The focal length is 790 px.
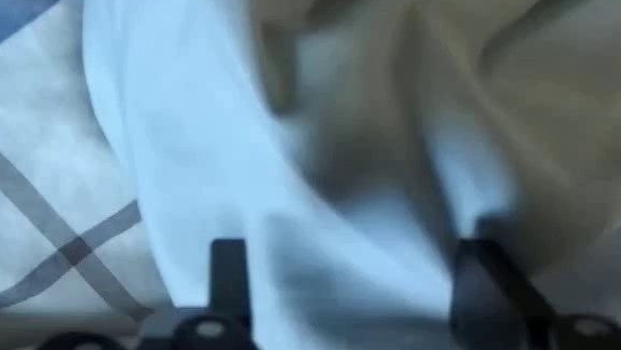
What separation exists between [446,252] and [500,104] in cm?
3.3

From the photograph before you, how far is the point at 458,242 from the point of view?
169 mm

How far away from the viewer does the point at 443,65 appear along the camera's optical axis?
171 millimetres

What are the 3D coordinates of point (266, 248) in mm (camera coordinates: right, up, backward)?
(-10, -16, -173)

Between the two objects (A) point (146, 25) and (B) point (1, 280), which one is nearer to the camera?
(A) point (146, 25)

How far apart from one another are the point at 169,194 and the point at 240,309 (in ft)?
0.205

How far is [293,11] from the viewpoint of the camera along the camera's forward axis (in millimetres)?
179

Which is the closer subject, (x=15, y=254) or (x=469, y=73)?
(x=469, y=73)

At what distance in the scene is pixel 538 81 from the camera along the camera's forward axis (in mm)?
179

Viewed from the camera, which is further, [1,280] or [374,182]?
[1,280]

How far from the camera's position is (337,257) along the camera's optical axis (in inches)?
6.63

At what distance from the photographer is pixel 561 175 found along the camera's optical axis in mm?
169

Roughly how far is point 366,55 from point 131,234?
0.140 m

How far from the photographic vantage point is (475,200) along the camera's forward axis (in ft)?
0.545

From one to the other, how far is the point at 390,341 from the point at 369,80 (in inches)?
2.20

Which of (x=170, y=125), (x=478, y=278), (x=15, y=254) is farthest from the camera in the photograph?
(x=15, y=254)

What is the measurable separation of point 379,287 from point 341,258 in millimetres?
11

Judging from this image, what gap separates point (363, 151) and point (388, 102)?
1.2 centimetres

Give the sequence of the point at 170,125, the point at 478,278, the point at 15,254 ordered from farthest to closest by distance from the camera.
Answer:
the point at 15,254
the point at 170,125
the point at 478,278

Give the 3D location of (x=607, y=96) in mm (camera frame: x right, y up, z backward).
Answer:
(63, 17, -183)

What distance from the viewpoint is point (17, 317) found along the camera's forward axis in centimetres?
27.5

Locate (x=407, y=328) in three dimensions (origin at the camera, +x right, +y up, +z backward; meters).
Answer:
(0.021, -0.033, -0.174)

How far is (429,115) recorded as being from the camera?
169 mm
